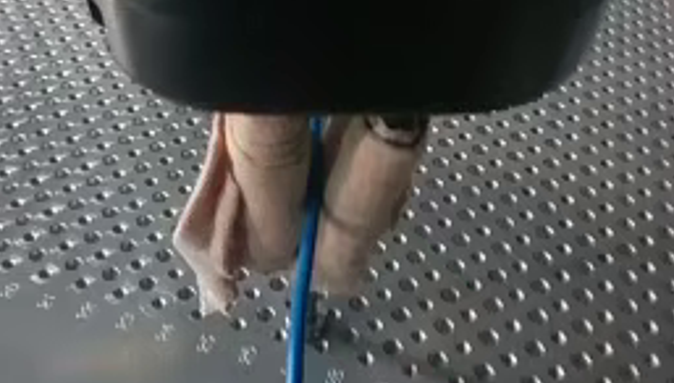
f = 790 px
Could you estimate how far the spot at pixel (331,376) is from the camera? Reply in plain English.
The depth is 346 mm.

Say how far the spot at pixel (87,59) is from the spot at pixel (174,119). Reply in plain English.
Looks like 94 mm.

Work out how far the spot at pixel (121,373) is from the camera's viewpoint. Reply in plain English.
I'd say 337 mm.

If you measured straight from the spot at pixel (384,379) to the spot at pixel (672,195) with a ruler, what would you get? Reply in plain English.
Somewhere around 210 mm.

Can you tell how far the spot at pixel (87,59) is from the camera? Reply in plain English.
It's about 524 mm away.

